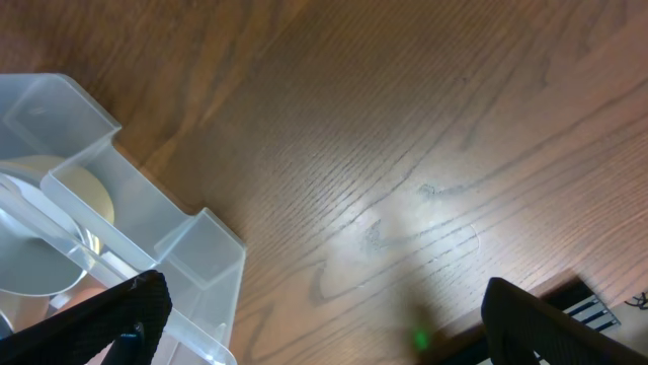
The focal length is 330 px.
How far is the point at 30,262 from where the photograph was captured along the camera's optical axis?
0.982 ft

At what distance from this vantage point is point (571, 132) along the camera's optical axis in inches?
10.97

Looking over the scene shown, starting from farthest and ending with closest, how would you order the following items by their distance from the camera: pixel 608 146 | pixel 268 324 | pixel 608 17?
1. pixel 268 324
2. pixel 608 146
3. pixel 608 17

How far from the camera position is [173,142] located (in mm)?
296

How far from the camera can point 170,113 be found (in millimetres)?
284

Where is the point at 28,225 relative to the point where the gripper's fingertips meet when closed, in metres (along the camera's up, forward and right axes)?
(0.010, 0.087, -0.163)

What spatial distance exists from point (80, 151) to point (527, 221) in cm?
42.5

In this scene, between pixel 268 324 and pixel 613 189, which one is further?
pixel 268 324

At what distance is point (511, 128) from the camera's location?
27.9 cm

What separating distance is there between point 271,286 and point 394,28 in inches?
11.11

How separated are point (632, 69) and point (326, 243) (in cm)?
29.4

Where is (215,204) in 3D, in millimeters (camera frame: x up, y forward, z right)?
(-23, 322, -104)

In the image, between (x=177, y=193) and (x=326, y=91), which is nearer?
(x=326, y=91)

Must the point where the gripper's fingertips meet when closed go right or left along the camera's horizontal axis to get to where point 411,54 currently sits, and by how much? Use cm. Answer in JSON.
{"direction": "right", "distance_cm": 7.1}

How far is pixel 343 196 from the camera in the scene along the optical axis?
31.2 centimetres

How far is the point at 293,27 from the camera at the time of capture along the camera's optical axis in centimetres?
25.1

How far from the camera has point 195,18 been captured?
250 millimetres

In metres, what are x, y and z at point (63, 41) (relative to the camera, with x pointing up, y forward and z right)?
(0.112, 0.261, -0.207)

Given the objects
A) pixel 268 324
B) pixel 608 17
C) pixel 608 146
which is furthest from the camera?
pixel 268 324

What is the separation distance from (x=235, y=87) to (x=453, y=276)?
0.947ft

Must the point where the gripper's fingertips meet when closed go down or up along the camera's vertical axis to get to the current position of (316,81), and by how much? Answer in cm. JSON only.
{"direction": "up", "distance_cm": 11.6}

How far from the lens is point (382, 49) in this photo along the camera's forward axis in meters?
0.255

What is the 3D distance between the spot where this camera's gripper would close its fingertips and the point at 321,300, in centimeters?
29.4

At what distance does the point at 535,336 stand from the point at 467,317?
34.8 centimetres

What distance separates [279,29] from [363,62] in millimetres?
70

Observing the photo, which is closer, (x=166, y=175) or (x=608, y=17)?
(x=608, y=17)

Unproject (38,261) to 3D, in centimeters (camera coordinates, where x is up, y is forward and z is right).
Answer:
(-7.4, 30.3, -26.2)
